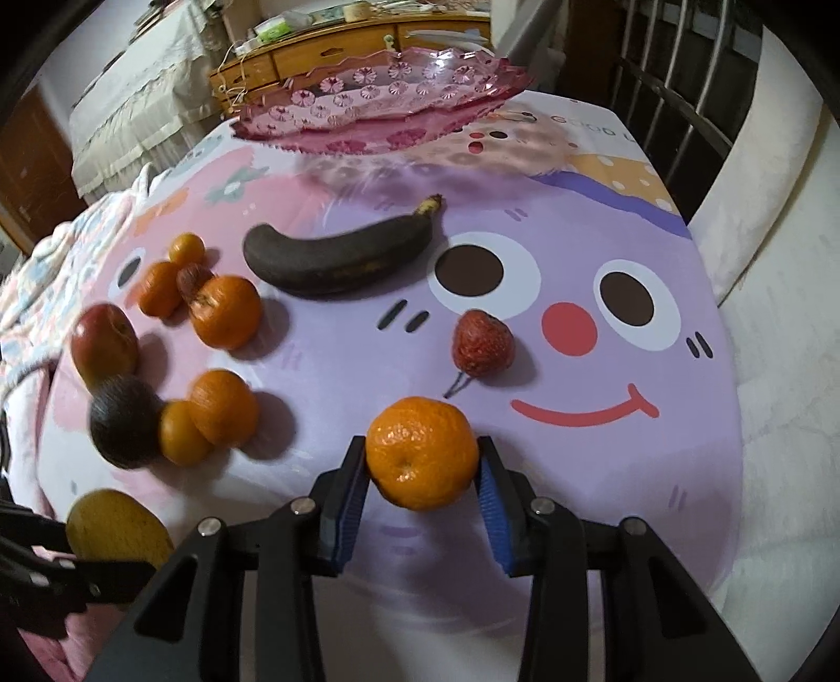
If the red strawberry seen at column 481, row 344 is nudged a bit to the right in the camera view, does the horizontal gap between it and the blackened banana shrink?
no
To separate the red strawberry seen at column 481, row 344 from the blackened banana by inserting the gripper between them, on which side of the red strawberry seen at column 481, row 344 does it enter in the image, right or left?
left
